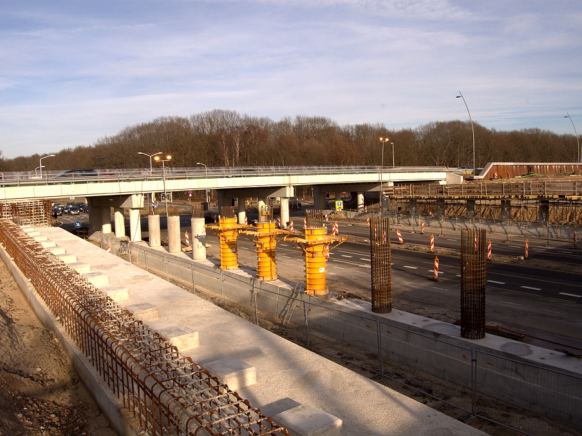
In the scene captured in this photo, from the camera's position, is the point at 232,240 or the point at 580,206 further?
the point at 580,206

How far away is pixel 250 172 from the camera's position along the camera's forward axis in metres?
47.2

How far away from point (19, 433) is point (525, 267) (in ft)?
79.8

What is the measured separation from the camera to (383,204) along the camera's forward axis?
52730 millimetres

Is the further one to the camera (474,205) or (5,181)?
(474,205)

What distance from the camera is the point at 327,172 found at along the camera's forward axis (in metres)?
52.0

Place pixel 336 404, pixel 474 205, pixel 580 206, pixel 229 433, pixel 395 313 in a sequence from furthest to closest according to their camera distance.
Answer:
pixel 474 205 → pixel 580 206 → pixel 395 313 → pixel 336 404 → pixel 229 433

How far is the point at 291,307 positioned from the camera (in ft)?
53.3

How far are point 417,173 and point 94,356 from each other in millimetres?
54026

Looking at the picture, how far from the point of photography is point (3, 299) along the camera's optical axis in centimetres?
1336

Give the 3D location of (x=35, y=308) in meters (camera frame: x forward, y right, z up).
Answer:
(12.68, -6.88, -2.43)

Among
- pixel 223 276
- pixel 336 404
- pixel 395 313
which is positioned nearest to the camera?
pixel 336 404

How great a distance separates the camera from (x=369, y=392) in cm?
763

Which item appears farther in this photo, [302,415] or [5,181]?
[5,181]

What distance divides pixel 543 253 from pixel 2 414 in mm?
29724

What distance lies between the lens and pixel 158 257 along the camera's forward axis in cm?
2617

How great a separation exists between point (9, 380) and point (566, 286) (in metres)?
20.8

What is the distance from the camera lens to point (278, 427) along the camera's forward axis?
5478 mm

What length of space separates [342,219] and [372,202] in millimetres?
11291

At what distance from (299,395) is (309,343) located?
254 inches

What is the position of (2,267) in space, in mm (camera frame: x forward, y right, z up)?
(18667, -11458, -1956)

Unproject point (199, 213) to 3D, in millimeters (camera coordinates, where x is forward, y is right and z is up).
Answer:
(28490, -5491, 287)

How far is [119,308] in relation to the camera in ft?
32.3
